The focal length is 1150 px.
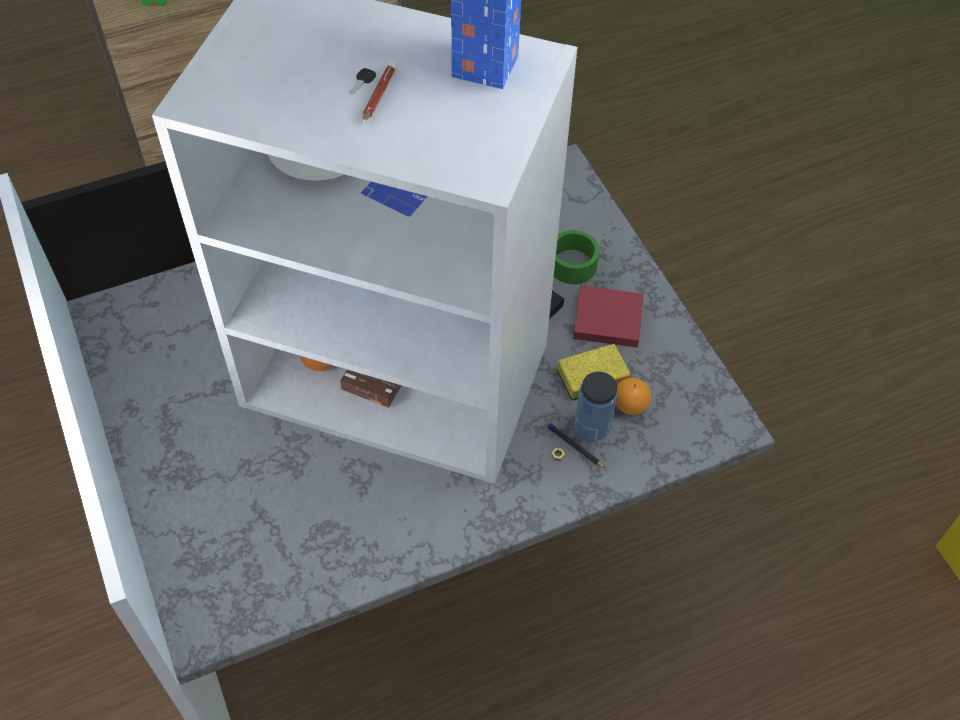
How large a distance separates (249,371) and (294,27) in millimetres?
646

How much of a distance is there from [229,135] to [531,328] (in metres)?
0.617

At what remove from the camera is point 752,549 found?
112.27 inches

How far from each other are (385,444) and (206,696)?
0.638 m

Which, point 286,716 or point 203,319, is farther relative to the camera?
point 286,716

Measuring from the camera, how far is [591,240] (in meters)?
2.176

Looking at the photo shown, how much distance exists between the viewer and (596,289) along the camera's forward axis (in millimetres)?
2140

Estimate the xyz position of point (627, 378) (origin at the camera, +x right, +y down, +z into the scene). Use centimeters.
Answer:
(26.0, 3.3, 203.2)

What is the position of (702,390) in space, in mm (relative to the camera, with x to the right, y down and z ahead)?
(394, 54, 2045)

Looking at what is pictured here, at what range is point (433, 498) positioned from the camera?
6.289 ft

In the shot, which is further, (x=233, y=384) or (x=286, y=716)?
(x=286, y=716)

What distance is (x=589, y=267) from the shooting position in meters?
2.148

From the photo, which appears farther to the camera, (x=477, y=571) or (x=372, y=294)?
(x=477, y=571)

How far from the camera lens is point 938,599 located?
278.3 centimetres

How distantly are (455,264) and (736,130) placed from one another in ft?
7.608

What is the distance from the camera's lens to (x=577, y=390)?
2.005 m

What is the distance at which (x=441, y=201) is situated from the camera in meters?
1.671
